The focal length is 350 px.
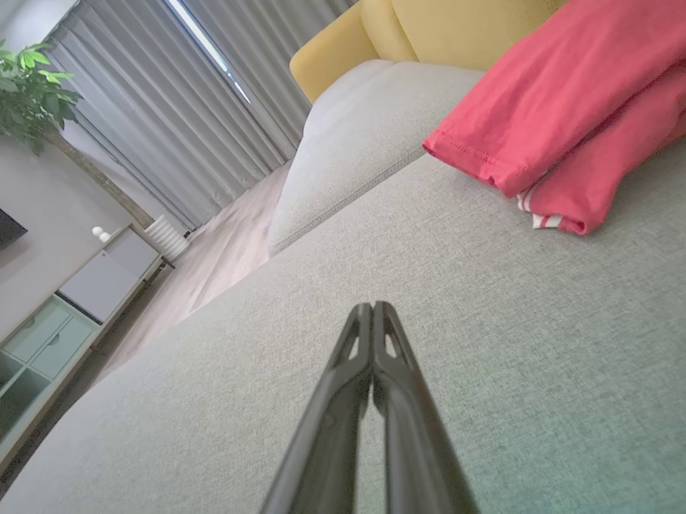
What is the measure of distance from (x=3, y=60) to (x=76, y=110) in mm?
871

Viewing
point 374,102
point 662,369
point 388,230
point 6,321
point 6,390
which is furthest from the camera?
point 6,321

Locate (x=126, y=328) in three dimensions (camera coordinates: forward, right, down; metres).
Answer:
(2.502, -1.506, 0.502)

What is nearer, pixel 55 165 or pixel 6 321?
pixel 6 321

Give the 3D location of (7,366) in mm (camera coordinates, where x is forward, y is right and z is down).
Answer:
(1749, -1660, 541)

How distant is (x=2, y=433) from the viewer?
1.638 metres

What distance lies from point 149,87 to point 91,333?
2385mm

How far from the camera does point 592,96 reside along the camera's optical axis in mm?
179

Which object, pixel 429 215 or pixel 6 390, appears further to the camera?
pixel 6 390

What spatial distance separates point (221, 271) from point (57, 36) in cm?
289.5

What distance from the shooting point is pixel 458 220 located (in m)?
0.254

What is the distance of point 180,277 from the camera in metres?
2.675

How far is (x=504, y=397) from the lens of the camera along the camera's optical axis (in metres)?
0.145

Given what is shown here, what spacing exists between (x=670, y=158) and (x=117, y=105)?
425.1 cm

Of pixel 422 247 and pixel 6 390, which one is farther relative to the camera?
pixel 6 390

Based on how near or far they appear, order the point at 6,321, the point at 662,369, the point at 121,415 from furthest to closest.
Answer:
the point at 6,321, the point at 121,415, the point at 662,369

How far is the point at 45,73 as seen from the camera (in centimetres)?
280.7

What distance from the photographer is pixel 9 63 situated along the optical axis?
2.648m

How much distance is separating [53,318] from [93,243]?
1.058 metres

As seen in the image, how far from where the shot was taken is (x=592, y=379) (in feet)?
0.426

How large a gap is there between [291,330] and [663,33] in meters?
0.293

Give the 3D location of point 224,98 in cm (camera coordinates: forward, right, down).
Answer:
(347.0, -109.5, -147.9)

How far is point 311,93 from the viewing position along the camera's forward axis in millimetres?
2646
